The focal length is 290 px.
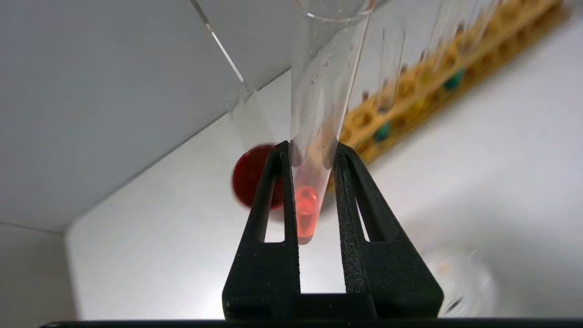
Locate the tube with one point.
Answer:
(306,209)

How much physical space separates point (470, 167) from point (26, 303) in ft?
2.372

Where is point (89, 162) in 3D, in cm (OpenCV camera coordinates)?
(-29.9, 0.2, 43.8)

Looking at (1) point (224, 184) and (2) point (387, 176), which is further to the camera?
(1) point (224, 184)

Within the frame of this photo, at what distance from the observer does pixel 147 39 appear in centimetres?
35.3

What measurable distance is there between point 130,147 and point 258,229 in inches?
17.22

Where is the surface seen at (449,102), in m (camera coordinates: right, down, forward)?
(0.221, -0.081, 0.401)

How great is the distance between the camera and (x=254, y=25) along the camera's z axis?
1.345 ft

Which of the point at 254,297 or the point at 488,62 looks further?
the point at 488,62

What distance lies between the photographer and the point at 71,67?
0.334 m

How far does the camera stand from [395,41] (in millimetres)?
466

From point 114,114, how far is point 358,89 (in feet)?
1.159

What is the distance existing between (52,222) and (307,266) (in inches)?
17.17

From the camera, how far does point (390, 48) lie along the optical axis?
0.463 meters

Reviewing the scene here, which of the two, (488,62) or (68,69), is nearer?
(68,69)

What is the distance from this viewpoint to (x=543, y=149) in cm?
34.6

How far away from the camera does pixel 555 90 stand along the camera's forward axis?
0.369 meters

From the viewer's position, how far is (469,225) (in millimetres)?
335
